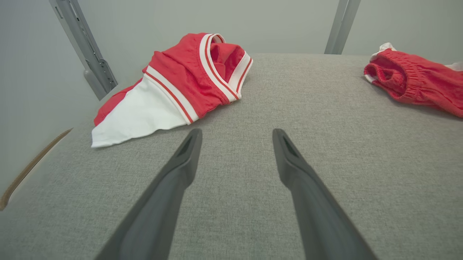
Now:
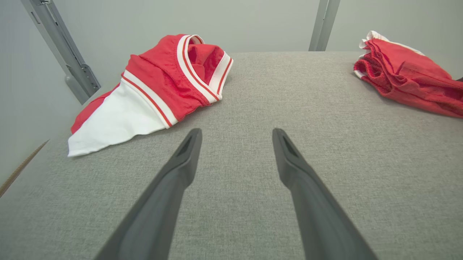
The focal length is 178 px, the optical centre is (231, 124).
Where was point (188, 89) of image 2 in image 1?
[210, 87]
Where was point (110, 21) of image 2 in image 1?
[129, 18]
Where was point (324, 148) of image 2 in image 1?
[345, 152]
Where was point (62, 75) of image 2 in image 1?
[81, 69]
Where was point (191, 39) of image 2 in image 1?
[213, 38]
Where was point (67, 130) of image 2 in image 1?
[89, 122]
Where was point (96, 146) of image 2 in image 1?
[118, 138]
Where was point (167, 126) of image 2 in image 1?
[188, 122]
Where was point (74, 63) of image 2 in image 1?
[93, 58]
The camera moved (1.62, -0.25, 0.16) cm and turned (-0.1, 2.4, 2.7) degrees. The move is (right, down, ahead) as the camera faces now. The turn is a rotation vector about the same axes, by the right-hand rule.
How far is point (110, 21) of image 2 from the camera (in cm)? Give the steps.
Match in image 1: (129, 18)
Lens distortion: small
Corrected for the turn = (129, 18) rotated by (0.1, -2.4, -2.7) degrees = (114, 20)
Parallax in x = 114 - 110 = 4 px, too small to triangulate
Estimated depth ≈ 64.5 cm
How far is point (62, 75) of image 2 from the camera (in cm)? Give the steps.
Match in image 1: (81, 69)
Lens distortion: too large to triangulate
Estimated depth ≈ 61.4 cm
